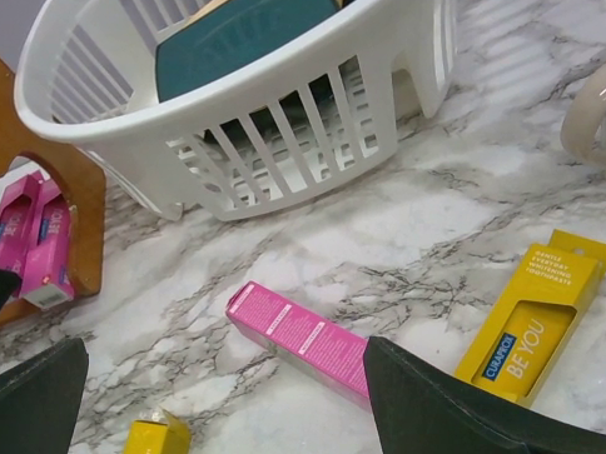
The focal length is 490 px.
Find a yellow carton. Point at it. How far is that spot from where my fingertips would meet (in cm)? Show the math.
Where the fingertips would meet: pixel (222, 351), depth ≈ 14.9 cm
Yellow carton: pixel (518, 345), depth ≈ 28.8 cm
Ahead = object depth - fingertip depth = 28.8 - 14.9 = 13.9 cm
Right of the fingertips ≈ 16.9 cm
Down from the fingertips ≈ 1.5 cm
Distance = √(ahead² + right² + down²) = √(13.9² + 16.9² + 1.5²) = 21.9 cm
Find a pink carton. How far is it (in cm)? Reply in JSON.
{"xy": [48, 289], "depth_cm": 45.5}
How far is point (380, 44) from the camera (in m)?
0.32
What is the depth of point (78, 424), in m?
0.43
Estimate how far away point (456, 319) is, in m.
0.34
